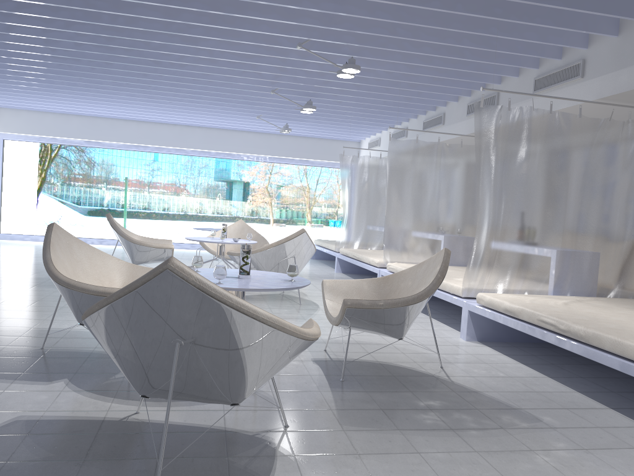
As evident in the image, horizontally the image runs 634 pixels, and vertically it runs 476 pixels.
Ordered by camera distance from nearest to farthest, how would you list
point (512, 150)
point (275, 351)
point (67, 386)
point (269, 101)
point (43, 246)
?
1. point (275, 351)
2. point (67, 386)
3. point (43, 246)
4. point (512, 150)
5. point (269, 101)

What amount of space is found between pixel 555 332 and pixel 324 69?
12.5 feet

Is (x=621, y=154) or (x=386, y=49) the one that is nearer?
(x=621, y=154)

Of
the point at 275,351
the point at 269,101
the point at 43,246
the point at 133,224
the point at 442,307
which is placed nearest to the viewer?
the point at 275,351

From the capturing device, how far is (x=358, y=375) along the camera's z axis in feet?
10.4

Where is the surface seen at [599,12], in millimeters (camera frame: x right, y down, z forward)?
(1981, -1585, 3857)

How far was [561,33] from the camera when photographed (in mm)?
4576

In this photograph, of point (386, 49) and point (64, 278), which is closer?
point (64, 278)

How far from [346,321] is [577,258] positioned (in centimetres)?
252

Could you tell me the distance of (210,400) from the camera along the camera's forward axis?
1.96 meters

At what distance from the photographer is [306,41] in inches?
197

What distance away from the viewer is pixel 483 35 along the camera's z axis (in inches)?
190

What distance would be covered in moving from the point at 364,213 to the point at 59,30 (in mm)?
5019

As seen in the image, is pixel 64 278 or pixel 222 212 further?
pixel 222 212

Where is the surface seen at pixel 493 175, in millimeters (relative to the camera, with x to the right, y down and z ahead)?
(1377, -490, 4277)

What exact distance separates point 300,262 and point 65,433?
3669mm

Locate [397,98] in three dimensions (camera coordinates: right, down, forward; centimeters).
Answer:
(106, -183, 724)

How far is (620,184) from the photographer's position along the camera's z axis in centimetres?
454

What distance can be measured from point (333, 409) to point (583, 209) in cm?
307

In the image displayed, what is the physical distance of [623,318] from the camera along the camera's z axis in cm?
338

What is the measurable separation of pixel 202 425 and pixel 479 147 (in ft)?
10.1

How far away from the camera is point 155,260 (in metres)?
6.00

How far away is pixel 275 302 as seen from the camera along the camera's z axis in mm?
5502
